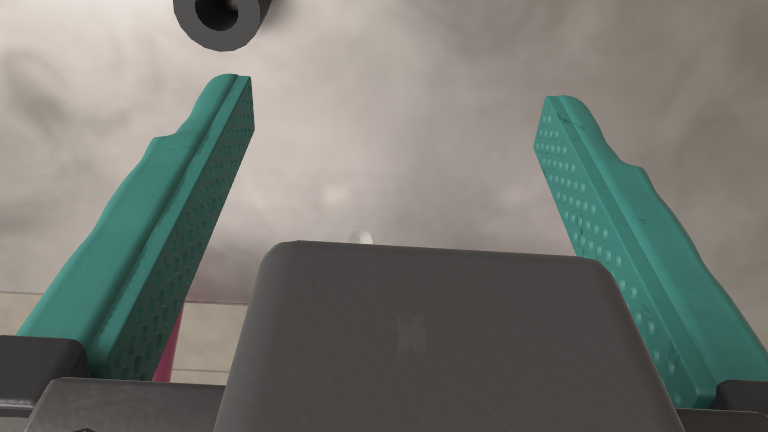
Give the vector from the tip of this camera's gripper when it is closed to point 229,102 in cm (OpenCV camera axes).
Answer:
(-4.2, 0.1, -2.1)

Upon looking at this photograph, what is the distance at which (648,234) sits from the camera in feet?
0.358

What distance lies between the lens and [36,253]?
377 millimetres

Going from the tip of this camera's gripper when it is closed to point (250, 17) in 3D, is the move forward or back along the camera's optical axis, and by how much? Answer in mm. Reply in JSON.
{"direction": "forward", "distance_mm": 90}

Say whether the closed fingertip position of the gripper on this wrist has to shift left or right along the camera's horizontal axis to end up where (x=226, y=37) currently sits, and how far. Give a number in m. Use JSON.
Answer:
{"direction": "left", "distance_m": 0.074}

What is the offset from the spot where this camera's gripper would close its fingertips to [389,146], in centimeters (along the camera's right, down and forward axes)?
(-0.1, -1.0, 16.2)

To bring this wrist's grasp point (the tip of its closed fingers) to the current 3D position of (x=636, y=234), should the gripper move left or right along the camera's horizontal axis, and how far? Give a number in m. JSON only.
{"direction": "right", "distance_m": 0.044}

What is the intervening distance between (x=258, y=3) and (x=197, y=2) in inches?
1.11

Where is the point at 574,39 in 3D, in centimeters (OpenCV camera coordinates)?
(9.5, -8.8, 29.1)

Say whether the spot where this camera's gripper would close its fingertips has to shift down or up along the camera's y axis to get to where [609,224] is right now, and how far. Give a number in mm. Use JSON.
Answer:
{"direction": "down", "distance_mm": 31}

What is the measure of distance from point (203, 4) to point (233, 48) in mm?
24

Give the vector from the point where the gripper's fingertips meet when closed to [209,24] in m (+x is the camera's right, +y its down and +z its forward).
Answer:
(-0.082, -0.057, 0.096)

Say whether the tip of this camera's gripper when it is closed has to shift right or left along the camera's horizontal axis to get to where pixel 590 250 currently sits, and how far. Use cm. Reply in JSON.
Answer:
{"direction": "right", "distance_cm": 4.0}

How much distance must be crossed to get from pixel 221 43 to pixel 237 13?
2.5 cm

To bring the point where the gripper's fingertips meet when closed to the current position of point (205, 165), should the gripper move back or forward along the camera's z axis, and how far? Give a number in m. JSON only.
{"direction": "back", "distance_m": 0.045}

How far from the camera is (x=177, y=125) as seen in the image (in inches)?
12.66

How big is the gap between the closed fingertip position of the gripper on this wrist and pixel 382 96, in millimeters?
148

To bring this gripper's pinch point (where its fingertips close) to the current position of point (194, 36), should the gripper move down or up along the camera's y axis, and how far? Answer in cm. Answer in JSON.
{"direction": "up", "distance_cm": 5.1}

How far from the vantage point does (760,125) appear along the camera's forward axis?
0.318 m

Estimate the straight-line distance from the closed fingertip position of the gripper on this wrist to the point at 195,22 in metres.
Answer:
0.138
